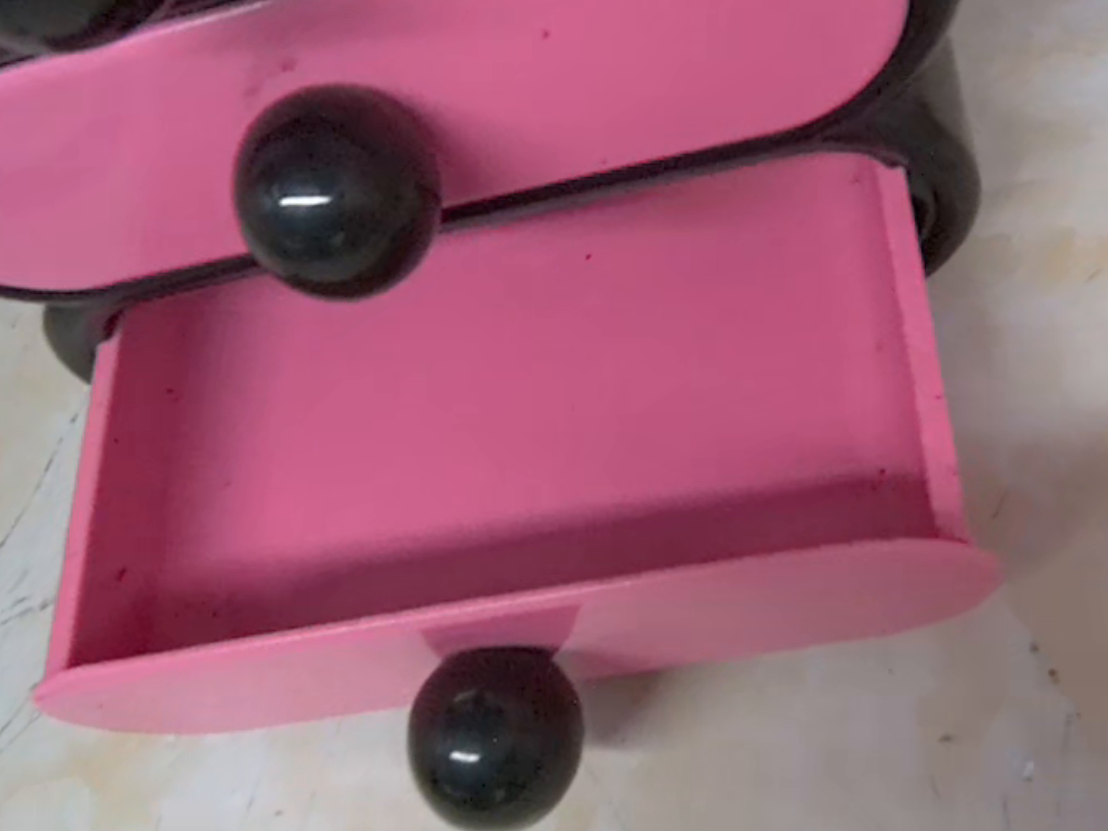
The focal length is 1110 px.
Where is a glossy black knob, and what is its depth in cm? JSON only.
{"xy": [332, 187], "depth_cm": 16.6}
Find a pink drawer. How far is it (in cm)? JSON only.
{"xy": [608, 448], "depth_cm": 23.4}
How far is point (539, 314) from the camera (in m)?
0.249
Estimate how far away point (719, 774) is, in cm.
22.3
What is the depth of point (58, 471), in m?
0.295
